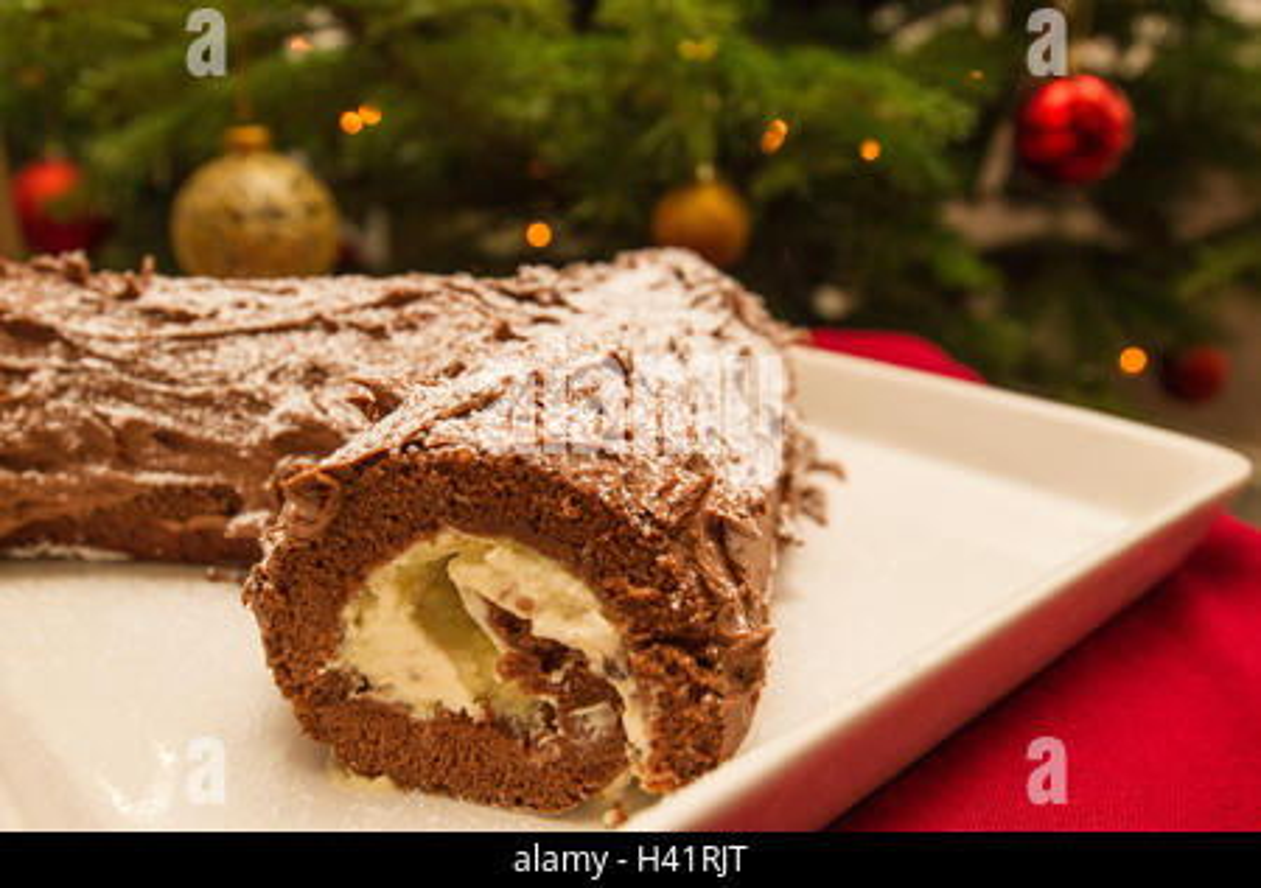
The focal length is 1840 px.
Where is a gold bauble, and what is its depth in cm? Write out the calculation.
Location: (253, 214)
Opposite edges: (175, 205), (337, 225)
Size in pixels = sqrt((337 - 175)^2 + (225 - 205)^2) = 163 px
Physical size: about 6.2 cm
Depth = focal length * physical size / size in pixels = 1840 * 6.2 / 163 = 70.0 cm
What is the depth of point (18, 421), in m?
0.560
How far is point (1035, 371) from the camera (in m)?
0.909
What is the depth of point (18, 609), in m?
0.554
